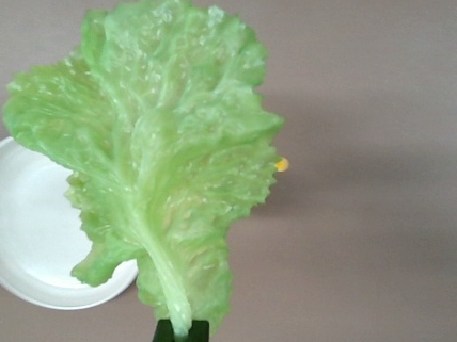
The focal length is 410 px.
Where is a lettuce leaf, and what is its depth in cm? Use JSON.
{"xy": [151, 111], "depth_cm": 15.0}
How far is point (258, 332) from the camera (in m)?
0.47
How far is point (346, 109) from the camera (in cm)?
40.1
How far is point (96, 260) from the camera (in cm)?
15.6
